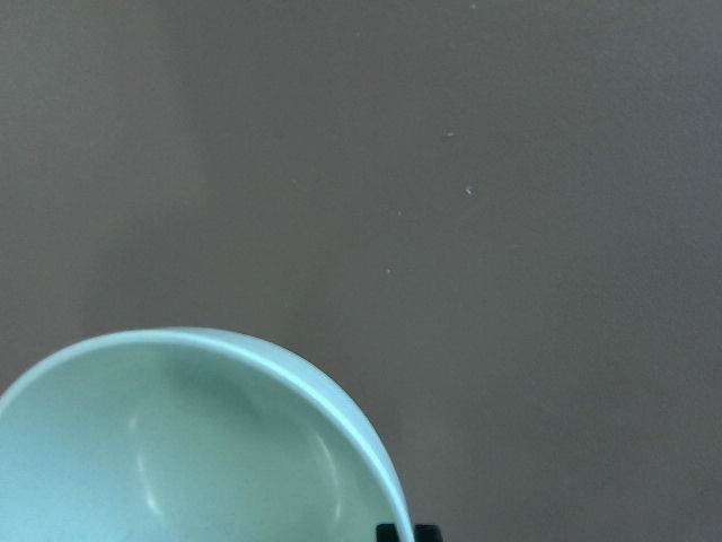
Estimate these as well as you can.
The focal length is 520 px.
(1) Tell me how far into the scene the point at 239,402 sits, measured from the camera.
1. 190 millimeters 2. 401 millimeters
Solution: 1.
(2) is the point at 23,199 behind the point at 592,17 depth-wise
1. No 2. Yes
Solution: 2.
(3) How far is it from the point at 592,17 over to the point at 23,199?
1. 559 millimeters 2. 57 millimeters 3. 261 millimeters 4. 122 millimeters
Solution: 3.
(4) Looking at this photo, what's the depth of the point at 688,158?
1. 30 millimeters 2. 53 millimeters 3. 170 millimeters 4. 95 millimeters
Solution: 3.
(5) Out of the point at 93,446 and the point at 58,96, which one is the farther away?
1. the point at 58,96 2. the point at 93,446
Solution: 1.
